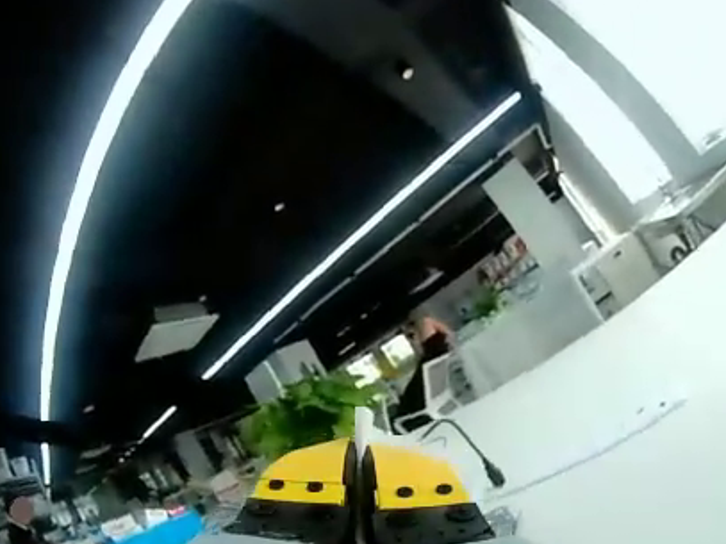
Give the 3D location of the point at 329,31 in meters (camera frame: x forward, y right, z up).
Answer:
(2.012, -0.226, 1.499)

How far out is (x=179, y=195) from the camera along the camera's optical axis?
2.57m

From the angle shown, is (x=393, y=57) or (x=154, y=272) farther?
(x=154, y=272)

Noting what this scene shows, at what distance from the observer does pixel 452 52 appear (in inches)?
103.71

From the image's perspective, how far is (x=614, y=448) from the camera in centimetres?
30.7

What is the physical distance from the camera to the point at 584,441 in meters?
0.37

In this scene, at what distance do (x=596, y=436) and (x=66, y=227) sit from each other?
261.9 cm

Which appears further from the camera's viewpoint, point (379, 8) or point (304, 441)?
point (379, 8)

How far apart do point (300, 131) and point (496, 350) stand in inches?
87.51

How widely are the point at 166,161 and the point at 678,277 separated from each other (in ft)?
8.87

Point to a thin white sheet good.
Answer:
(359, 437)

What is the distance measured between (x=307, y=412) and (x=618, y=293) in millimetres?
2516

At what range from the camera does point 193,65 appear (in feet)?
5.76

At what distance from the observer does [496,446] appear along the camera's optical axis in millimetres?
559

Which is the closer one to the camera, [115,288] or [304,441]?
[304,441]

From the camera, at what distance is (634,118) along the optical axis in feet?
6.08

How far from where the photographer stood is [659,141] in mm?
1719

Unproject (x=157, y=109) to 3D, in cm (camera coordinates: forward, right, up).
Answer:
(187.2, -123.8, 95.7)
